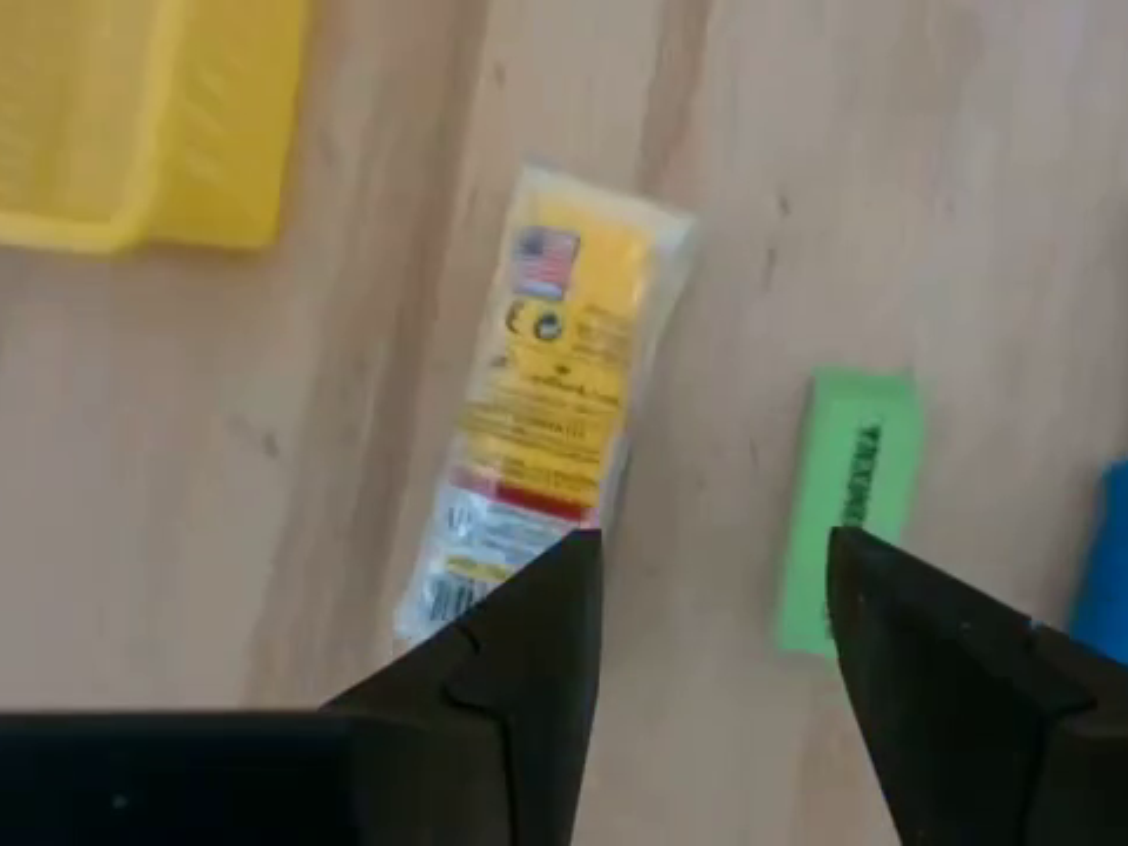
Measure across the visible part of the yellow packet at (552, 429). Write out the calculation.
Real size ≈ 3.2 cm
Opposite edges: (463, 405), (626, 450)
Apparent size = sqrt((626 - 463)^2 + (450 - 405)^2) = 169 px
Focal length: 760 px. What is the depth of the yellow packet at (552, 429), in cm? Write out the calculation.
Distance = focal length * real size / apparent size = 760 * 3.2 / 169 = 14.4 cm
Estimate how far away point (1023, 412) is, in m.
0.158
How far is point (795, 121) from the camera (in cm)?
16.2
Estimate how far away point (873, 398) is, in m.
0.157
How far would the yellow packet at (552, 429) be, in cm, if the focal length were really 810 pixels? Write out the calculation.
Distance = focal length * real size / apparent size = 810 * 3.2 / 169 = 15.3 cm
